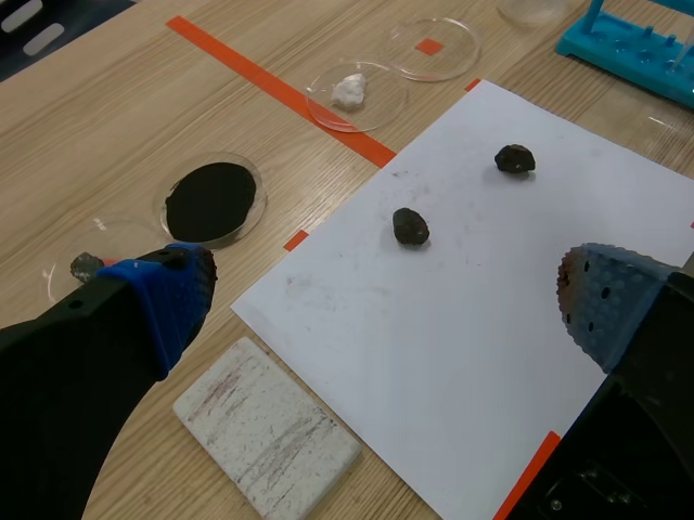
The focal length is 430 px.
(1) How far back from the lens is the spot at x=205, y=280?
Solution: 11.2 centimeters.
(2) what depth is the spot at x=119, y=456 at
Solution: 26.0 centimeters.
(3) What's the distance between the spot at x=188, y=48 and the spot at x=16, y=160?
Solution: 20.2 centimeters.
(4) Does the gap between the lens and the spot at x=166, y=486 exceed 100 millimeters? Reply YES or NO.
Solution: YES.
